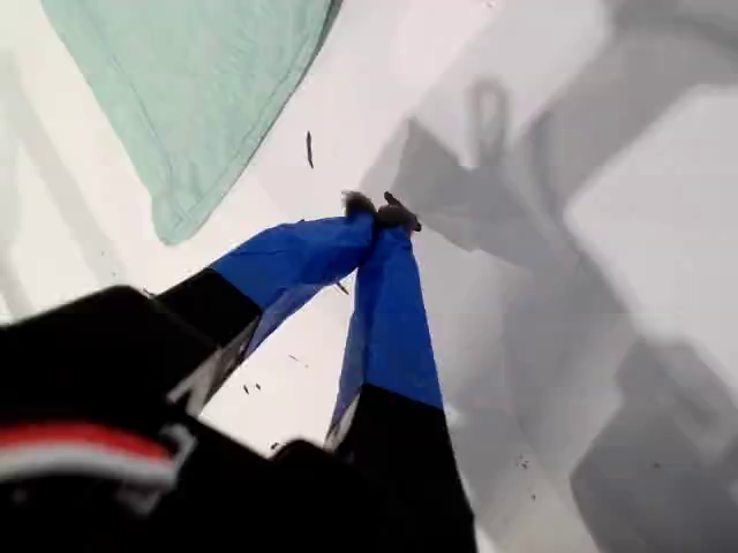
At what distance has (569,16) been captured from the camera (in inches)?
5.22

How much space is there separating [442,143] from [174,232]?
0.495ft

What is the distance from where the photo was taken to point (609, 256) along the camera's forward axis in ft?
0.460

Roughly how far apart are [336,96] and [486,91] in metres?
0.053

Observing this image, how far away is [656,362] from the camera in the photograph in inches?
5.49

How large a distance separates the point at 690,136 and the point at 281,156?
130 mm

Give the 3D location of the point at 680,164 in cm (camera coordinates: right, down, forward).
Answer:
(6.9, -2.5, 12.6)

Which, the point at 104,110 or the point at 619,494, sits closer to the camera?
the point at 619,494

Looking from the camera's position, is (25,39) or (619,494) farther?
(25,39)

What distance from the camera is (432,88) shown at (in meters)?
0.159

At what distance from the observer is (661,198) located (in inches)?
5.11

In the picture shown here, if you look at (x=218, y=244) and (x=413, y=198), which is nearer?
(x=413, y=198)

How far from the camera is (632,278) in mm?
138

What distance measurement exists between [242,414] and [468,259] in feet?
0.487

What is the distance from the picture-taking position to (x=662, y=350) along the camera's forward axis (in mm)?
138

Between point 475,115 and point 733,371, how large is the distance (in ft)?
0.287

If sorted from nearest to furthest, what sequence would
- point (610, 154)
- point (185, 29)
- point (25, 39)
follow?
point (610, 154)
point (185, 29)
point (25, 39)

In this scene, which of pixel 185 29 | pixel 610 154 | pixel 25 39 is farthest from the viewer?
pixel 25 39

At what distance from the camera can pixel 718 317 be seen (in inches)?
5.05

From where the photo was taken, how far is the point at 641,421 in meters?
0.145

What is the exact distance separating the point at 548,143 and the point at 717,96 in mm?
37

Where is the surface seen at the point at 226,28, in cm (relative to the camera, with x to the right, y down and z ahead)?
(-5.0, -8.9, 20.5)

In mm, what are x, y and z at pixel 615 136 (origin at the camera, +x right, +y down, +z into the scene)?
(58, -33, 133)
